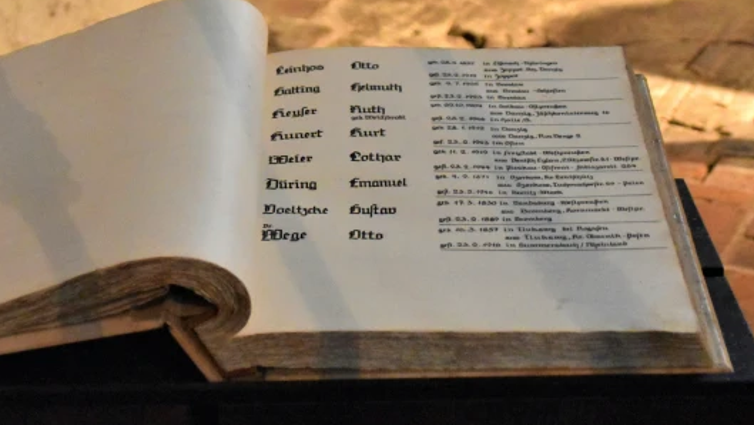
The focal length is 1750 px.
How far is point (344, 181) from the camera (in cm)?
142.1
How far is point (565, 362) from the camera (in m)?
1.267
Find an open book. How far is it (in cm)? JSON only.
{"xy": [240, 216], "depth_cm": 129.2}
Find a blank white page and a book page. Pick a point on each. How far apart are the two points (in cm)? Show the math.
Blank white page: at (97, 157), depth ≈ 137.0 cm
Book page: at (461, 194), depth ≈ 140.1 cm
Difference across the image ≈ 29.0 cm
Depth difference = 140.1 − 137.0 = 3.1 cm
Distance = √(difference across the image² + depth difference²) = √(29.0² + 3.1²) = 29.2 cm
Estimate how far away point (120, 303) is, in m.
1.241
